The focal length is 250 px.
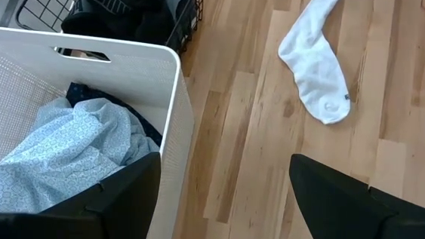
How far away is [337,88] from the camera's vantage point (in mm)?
445

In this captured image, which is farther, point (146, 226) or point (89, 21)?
point (89, 21)

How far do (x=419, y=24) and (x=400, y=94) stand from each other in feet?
0.486

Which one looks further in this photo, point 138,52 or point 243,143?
point 243,143

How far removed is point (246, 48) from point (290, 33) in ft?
0.296

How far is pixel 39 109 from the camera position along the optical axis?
0.376 meters

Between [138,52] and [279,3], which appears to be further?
[279,3]

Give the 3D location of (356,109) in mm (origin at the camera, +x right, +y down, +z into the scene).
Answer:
(261, -17, 450)

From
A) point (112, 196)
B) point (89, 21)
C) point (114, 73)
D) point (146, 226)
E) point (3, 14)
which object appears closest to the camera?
point (112, 196)

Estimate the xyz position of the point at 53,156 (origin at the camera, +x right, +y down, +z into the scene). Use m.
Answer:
(-0.171, 0.040, 0.255)

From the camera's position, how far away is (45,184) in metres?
0.269

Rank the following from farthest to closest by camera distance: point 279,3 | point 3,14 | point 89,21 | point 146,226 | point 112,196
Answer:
point 3,14 → point 279,3 → point 89,21 → point 146,226 → point 112,196

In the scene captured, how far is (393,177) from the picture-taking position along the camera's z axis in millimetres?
417

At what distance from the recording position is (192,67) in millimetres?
498

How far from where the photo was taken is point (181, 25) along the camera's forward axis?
0.425 metres

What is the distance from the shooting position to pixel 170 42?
41.1 cm

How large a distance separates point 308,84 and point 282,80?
4.7 centimetres

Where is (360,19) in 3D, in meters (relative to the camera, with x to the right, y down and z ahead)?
(0.291, -0.195, 0.491)

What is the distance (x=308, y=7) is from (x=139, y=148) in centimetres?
42.6

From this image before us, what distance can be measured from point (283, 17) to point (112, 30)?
33.4 cm

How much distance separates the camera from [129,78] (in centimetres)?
35.9

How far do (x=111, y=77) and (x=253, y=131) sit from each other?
0.260m

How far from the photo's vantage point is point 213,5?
52.9cm
